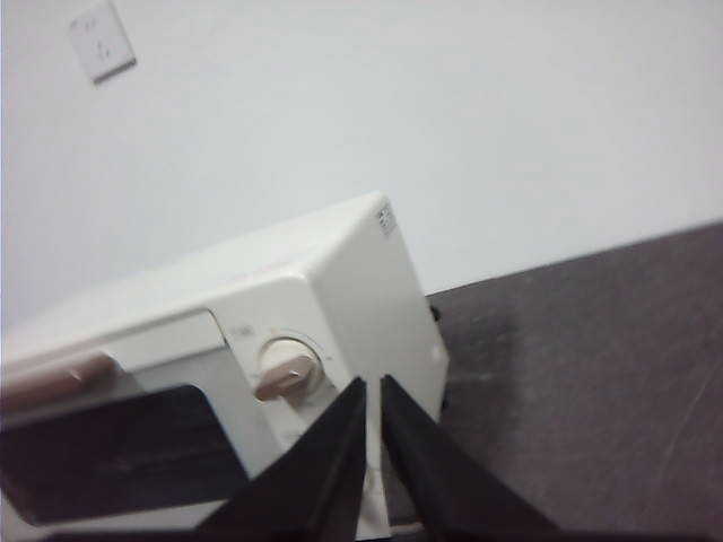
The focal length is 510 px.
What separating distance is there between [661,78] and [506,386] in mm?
431

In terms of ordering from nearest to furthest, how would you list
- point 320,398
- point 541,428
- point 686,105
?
point 320,398 < point 541,428 < point 686,105

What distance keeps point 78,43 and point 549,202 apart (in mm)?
718

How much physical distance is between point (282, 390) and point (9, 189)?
850 millimetres

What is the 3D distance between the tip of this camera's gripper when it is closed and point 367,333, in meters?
0.188

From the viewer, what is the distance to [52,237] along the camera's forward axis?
882 millimetres

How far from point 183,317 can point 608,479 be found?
283 millimetres

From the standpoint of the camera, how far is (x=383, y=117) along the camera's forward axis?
2.282ft

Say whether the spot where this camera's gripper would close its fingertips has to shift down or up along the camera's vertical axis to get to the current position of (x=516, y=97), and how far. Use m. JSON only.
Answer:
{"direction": "up", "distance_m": 0.249}

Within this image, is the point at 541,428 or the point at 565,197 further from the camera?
the point at 565,197

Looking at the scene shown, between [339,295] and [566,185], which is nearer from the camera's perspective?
[339,295]

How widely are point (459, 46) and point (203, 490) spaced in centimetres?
57.4

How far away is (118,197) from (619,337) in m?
0.752

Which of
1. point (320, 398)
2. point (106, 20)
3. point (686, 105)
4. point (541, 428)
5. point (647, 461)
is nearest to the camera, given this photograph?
point (320, 398)

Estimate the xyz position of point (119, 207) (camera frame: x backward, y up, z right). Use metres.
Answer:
(-0.834, 0.101, -0.409)

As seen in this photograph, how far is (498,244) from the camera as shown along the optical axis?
0.723 metres

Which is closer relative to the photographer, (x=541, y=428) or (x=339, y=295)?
(x=339, y=295)

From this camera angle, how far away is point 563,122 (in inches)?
25.65

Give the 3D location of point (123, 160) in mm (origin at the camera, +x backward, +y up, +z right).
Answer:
(-804, 171, -387)

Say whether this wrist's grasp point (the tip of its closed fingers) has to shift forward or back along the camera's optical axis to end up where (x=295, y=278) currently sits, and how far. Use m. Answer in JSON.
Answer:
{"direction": "forward", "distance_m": 0.141}

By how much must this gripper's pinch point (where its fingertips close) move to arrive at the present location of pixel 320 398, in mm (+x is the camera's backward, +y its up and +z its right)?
(-162, -43, -29)

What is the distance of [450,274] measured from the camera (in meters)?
0.753

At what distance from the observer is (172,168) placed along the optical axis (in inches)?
31.10

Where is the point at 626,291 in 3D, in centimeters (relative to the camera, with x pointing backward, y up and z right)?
(-55.4, -2.4, 27.7)

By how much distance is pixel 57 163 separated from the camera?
831mm

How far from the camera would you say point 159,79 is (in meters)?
0.747

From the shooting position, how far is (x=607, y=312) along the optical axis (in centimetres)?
53.0
